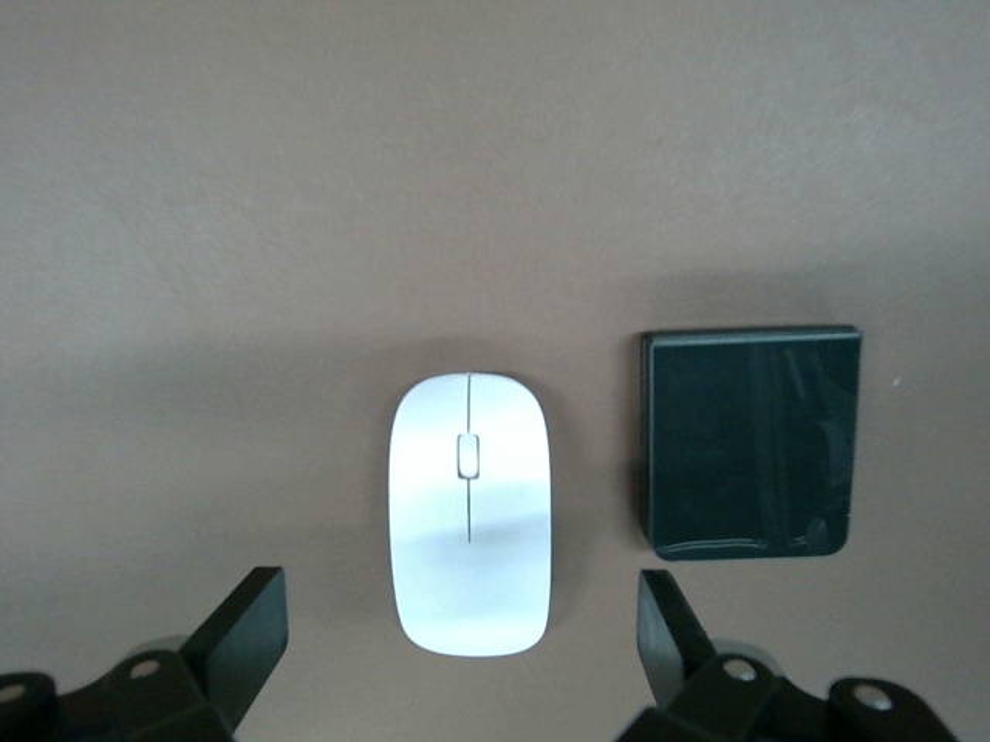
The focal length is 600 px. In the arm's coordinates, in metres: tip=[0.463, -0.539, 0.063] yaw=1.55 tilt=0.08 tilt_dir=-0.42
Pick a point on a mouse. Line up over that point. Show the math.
Mouse: pixel (469, 513)
Going straight down, the gripper lands at: (474, 536)
Gap right in the image ≈ -0.001 m
Gap up in the image ≈ 0.008 m
Image right, in the arm's axes = (cos(yaw), sin(yaw)) = (cos(1.55), sin(1.55)) = (0.021, 1.000)
Image up, in the arm's axes = (-sin(yaw), cos(yaw)) = (-1.000, 0.021)
Move = gap right × image right + gap up × image up = -0.001 × (0.021, 1.000) + 0.008 × (-1.000, 0.021) = (-0.008, -0.001) m
New position = tip + move = (0.463, -0.539) + (-0.008, -0.001) = (0.455, -0.540) m
Length of the move = √((-0.008)² + (-0.001)²) = 0.008 m
Lined up to begin with (within 0.02 m)? 0.008 < 0.02, so yes
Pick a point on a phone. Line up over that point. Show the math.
Phone: pixel (749, 459)
Going straight down, the gripper lands at: (474, 536)
Gap right in the image ≈ 0.099 m
Gap up in the image ≈ 0.023 m
Image right, in the arm's axes = (cos(yaw), sin(yaw)) = (cos(1.55), sin(1.55)) = (0.021, 1.000)
Image up, in the arm's axes = (-sin(yaw), cos(yaw)) = (-1.000, 0.021)
Move = gap right × image right + gap up × image up = 0.099 × (0.021, 1.000) + 0.023 × (-1.000, 0.021) = (-0.021, 0.099) m
New position = tip + move = (0.463, -0.539) + (-0.021, 0.099) = (0.442, -0.440) m
Length of the move = √((-0.021)² + 0.099²) = 0.101 m
Lined up to begin with (within 0.02 m)? 0.101 ≥ 0.02, so no
